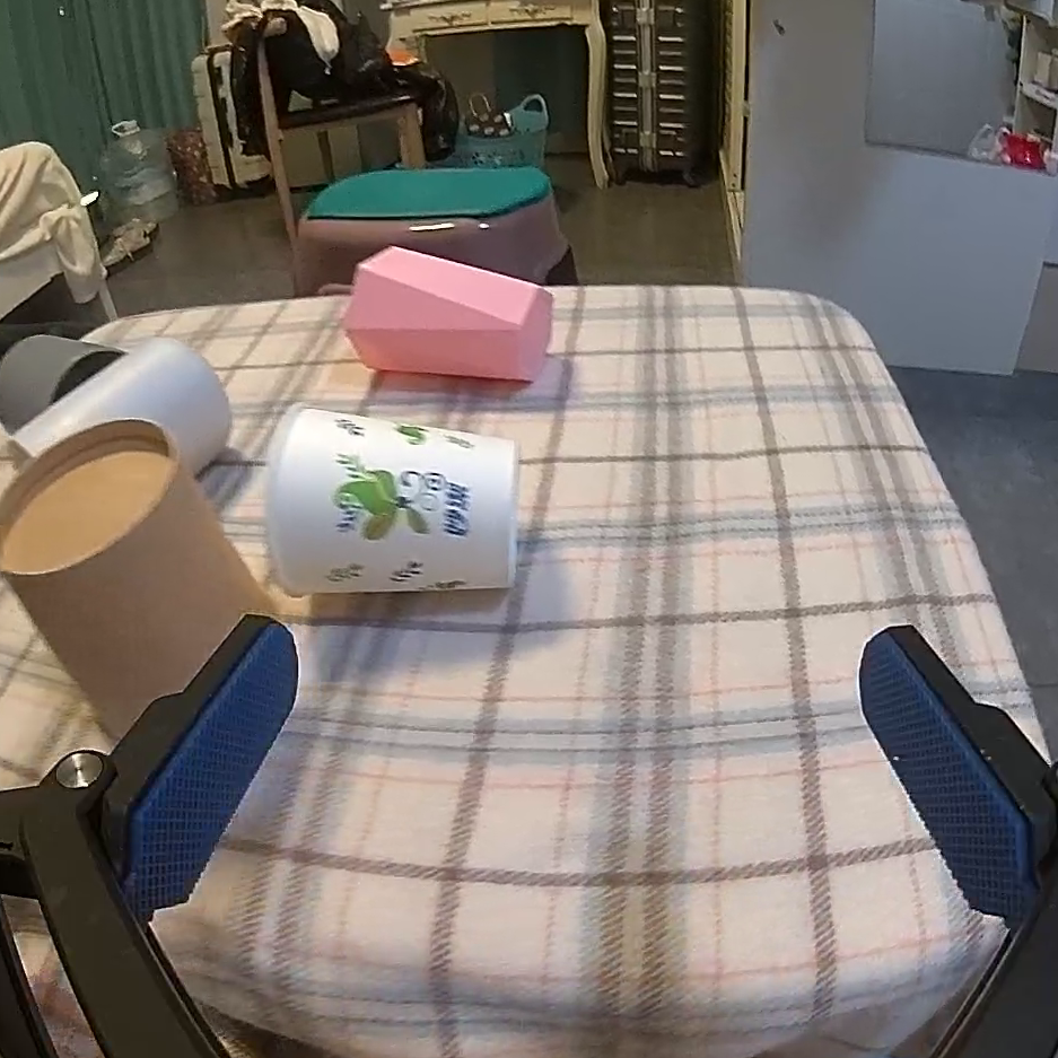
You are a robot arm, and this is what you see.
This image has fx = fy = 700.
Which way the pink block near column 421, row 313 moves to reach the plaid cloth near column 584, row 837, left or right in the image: right.
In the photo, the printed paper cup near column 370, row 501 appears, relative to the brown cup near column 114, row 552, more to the right.
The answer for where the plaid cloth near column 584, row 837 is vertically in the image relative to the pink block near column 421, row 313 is down.
